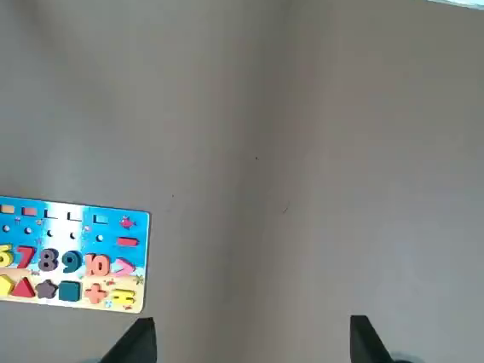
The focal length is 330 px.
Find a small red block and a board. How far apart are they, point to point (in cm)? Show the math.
Small red block: pixel (23, 290), depth: about 56.4 cm
Board: pixel (74, 256), depth: about 55.7 cm
Offset across the image: about 11.0 cm
Depth offset = 56.4 - 55.7 = 0.7 cm
Total distance = sqrt(offset across the image^2 + depth offset^2) = sqrt(11.0^2 + 0.7^2) = 11.0 cm
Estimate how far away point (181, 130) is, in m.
0.553
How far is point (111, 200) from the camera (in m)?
0.559
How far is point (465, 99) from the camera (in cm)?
55.9
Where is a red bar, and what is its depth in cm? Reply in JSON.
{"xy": [122, 241], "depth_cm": 56.1}
